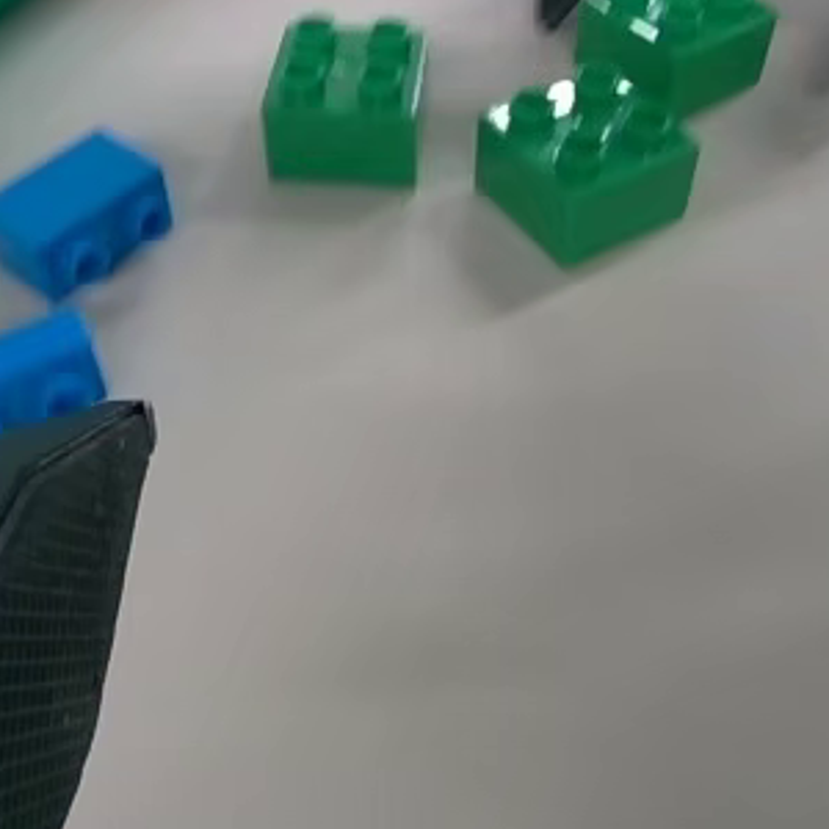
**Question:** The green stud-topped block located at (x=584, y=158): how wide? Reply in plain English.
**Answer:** That'd be about 39 millimetres.

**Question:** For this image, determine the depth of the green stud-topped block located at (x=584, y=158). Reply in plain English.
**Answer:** Looks like 208 millimetres.

